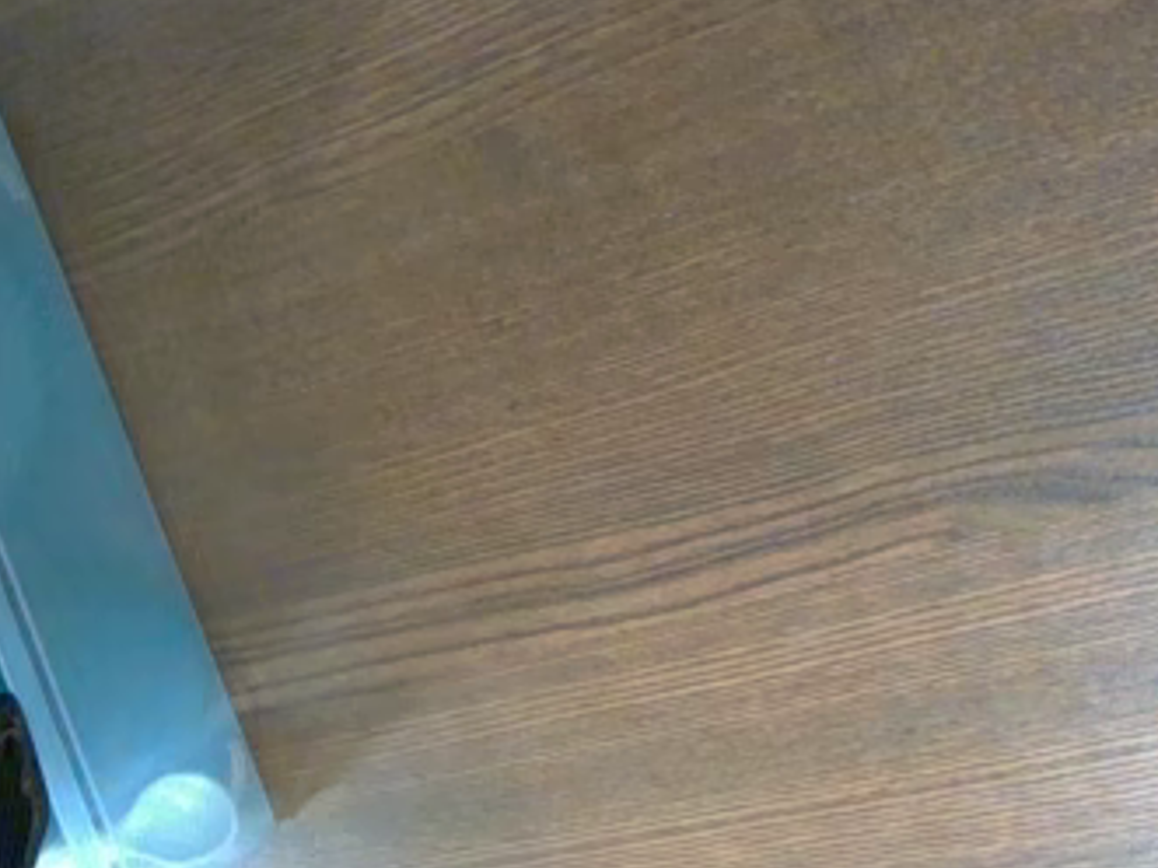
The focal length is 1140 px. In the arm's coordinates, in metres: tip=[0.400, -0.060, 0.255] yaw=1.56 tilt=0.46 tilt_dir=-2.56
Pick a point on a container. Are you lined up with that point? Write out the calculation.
Container: pixel (92, 628)
Going straight down, the gripper lands at: (818, 415)
Offset right in the picture ≈ -0.219 m
Offset up in the picture ≈ -0.070 m
Picture right, in the arm's axes = (cos(yaw), sin(yaw)) = (cos(1.56), sin(1.56)) = (0.011, 1.000)
Picture up, in the arm's axes = (-sin(yaw), cos(yaw)) = (-1.000, 0.011)
Move = offset right · picture right + offset up · picture up = -0.219 · (0.011, 1.000) + (-0.070) · (-1.000, 0.011) = (0.068, -0.220) m
Target = tip + move = (0.400, -0.060) + (0.068, -0.220) = (0.468, -0.280) m
Length of the move = √(0.068² + (-0.220)²) = 0.230 m
Lined up (within 0.02 m)? 0.230 ≥ 0.02, so no
